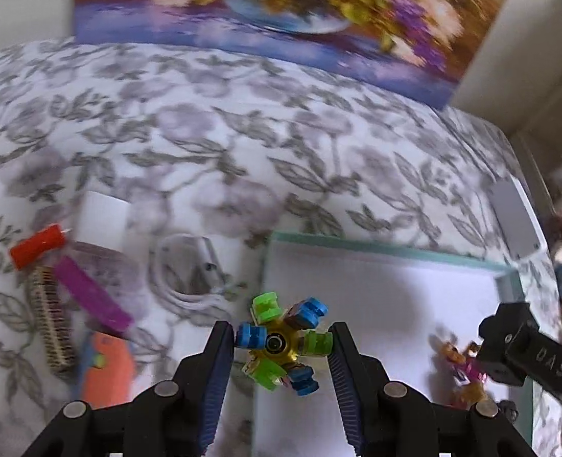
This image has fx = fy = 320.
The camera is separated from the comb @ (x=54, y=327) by 0.172 m.
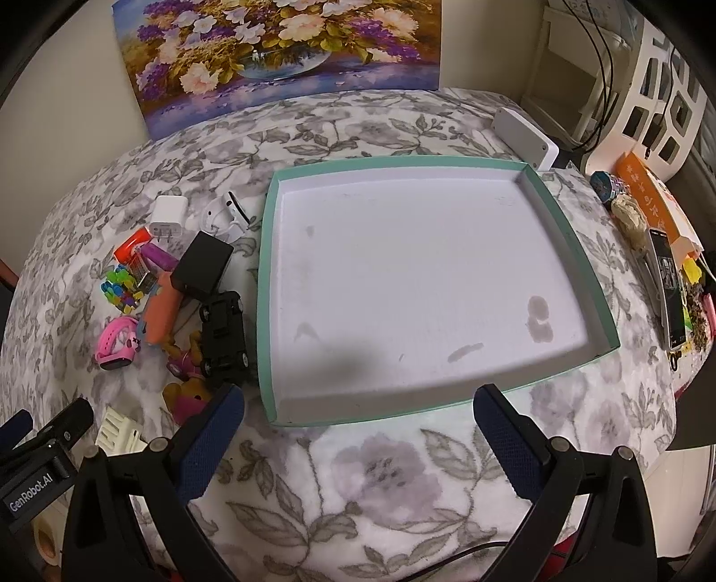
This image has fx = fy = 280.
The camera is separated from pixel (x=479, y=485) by 0.150 m.
